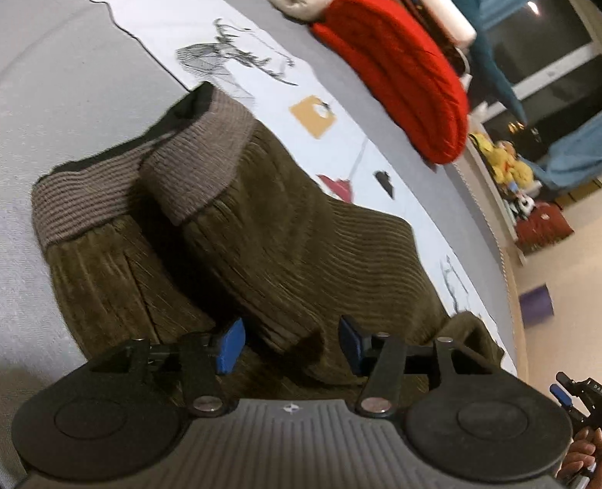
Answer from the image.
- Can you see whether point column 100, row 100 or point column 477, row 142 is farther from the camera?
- Point column 477, row 142
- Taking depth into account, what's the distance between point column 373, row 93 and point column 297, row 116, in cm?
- 50 cm
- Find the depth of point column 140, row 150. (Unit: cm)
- 14 cm
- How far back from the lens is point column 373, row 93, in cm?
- 73 cm
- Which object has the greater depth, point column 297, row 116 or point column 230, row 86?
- Point column 297, row 116
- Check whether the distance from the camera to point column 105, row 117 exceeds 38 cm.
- No
